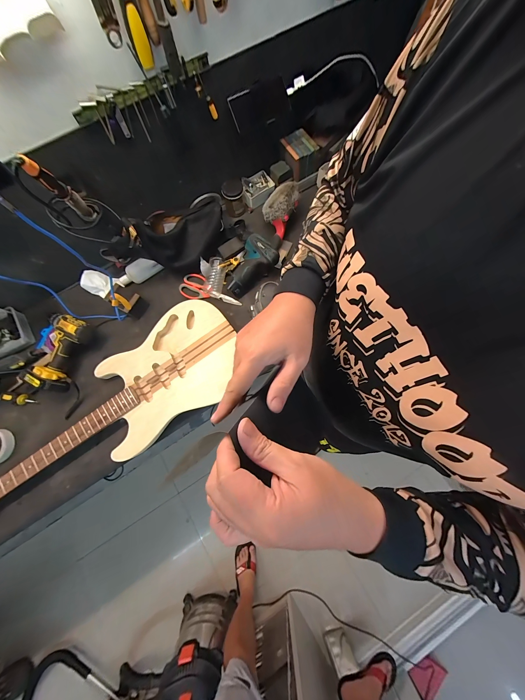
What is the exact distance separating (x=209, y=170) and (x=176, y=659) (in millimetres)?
1732

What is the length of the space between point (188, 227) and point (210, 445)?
45.04 inches

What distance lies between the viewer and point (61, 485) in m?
0.633

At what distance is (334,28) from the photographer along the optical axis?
560 mm

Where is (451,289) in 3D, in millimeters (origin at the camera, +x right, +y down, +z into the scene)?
(144, -46, 178)

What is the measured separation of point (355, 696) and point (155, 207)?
182.3cm

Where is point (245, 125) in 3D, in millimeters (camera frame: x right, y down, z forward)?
(-45, -607, 630)

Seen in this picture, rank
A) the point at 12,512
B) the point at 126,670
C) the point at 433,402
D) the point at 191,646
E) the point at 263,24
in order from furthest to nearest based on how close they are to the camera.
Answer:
the point at 126,670 → the point at 191,646 → the point at 12,512 → the point at 263,24 → the point at 433,402

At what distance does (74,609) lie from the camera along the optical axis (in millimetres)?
1130

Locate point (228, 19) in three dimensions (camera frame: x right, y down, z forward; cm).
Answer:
(-6.5, -63.1, 44.4)

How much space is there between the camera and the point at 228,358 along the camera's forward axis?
0.664 m

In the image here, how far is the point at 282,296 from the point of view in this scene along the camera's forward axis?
307 millimetres

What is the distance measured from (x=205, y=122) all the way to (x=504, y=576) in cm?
92.7

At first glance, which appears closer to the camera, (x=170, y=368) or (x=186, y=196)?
(x=170, y=368)

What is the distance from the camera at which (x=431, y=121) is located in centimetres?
17.4

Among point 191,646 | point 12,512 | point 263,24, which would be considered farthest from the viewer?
point 191,646

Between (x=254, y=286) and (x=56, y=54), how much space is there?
548 mm

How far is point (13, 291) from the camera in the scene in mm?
663

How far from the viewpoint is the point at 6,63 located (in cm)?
34.4

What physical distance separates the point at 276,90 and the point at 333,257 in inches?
24.00

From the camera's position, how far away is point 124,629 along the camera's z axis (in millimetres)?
1167

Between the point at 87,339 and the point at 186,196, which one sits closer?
the point at 87,339

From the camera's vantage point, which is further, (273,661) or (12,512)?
(273,661)
